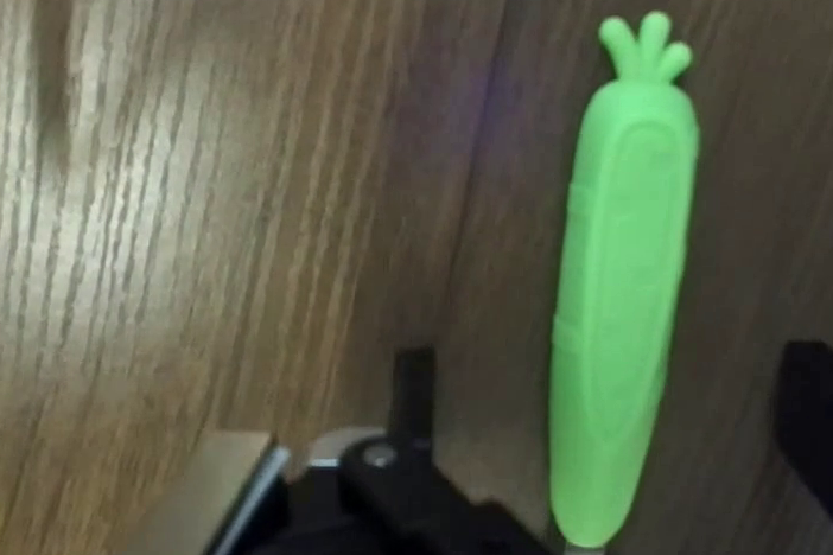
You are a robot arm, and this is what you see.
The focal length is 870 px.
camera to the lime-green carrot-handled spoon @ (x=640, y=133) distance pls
The depth is 0.139 metres.
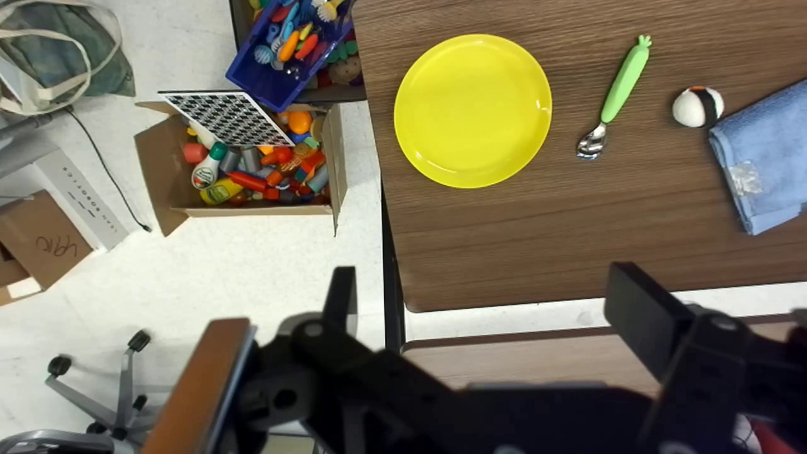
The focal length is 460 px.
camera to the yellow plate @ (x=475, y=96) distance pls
The depth is 0.558 metres.
